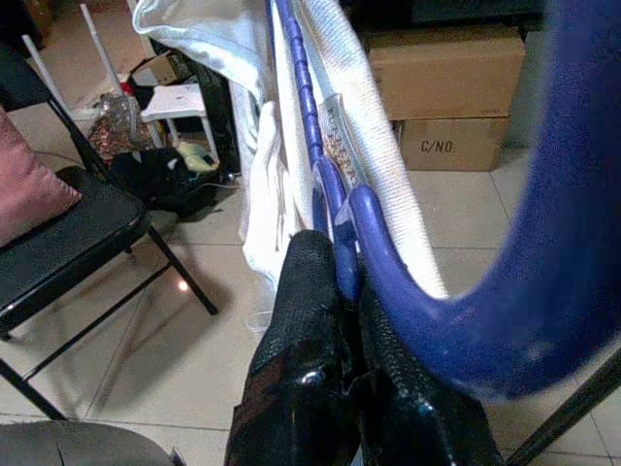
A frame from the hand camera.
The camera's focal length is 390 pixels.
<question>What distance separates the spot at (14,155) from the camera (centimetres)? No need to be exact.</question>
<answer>Approximately 78 cm.</answer>
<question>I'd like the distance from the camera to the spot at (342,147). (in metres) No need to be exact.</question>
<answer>I'd estimate 0.10 m.</answer>
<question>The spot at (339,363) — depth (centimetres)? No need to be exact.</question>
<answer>6 cm.</answer>
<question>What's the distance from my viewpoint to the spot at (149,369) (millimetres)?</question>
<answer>Roughly 983 mm.</answer>
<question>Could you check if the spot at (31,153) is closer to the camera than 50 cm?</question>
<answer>nope</answer>
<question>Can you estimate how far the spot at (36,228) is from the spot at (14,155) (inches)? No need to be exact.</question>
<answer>Around 6 in, point to point.</answer>
